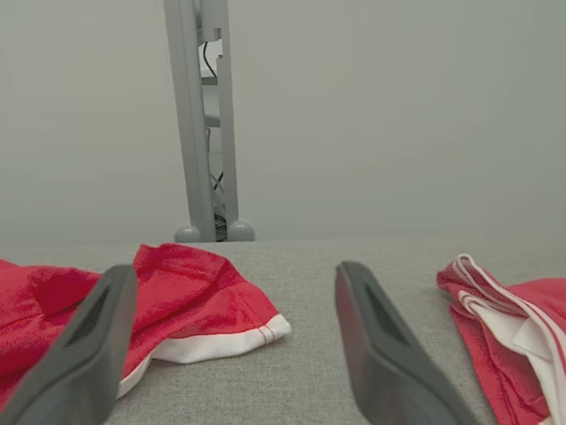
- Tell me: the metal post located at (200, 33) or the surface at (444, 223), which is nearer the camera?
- The metal post located at (200, 33) is the nearer one.
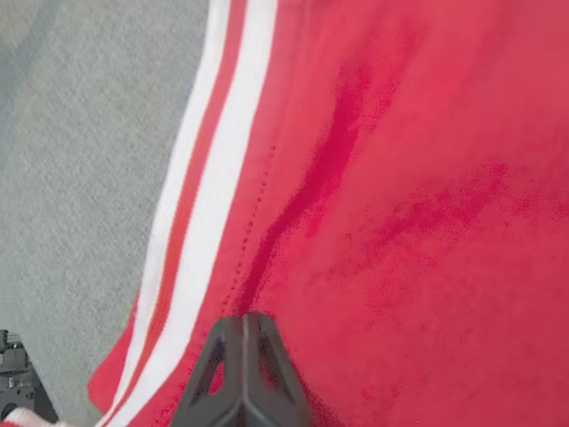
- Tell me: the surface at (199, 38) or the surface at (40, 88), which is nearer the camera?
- The surface at (199, 38) is the nearer one.
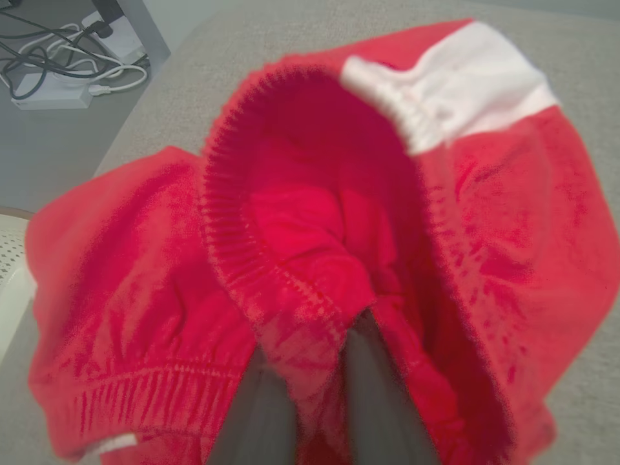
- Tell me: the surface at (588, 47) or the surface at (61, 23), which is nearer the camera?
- The surface at (588, 47) is the nearer one.
